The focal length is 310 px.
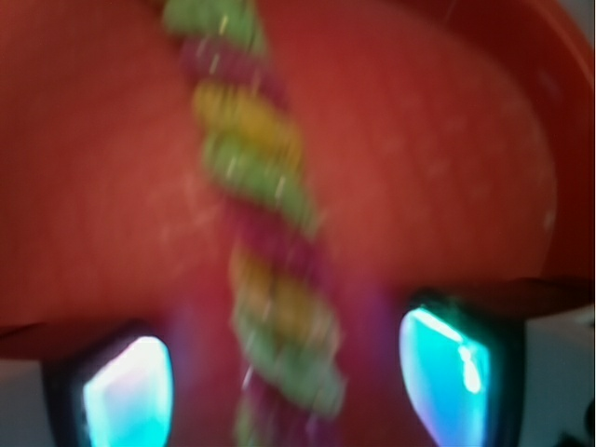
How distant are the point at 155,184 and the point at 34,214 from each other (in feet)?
0.101

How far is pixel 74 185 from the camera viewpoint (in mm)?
69

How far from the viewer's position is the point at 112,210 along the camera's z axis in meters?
0.069

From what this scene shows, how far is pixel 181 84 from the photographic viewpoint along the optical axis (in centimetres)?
7.3

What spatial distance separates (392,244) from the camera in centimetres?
7.4

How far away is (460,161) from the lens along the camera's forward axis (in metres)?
0.080

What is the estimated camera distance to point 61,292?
0.068 m

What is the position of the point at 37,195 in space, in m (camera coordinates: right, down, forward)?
(-0.059, -0.008, 0.070)

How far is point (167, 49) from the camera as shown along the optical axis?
0.073 m

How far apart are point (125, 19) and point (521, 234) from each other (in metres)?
0.117

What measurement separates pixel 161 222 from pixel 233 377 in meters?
0.039

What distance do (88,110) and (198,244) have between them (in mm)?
42

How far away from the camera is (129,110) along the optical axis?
0.234 feet

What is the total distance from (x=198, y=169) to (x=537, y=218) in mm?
90

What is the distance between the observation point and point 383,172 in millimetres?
77

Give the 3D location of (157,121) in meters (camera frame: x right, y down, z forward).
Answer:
(-0.030, -0.025, 0.072)

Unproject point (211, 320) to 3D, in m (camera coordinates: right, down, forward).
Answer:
(-0.016, 0.021, 0.070)

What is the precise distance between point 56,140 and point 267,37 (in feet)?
0.188
